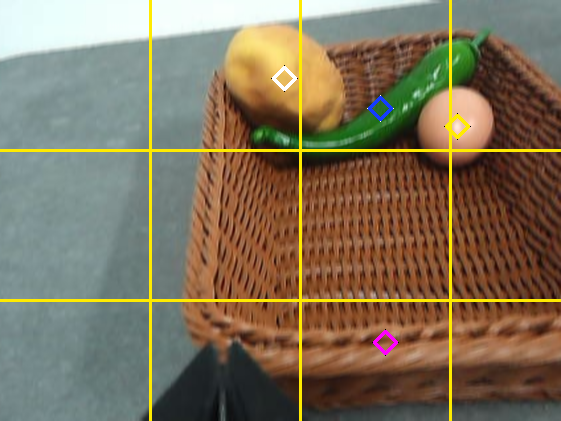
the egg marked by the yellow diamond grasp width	0.042 m
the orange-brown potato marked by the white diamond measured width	0.075 m
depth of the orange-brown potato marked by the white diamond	0.352 m
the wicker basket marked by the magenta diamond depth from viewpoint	0.195 m
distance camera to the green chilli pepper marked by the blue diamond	0.387 m
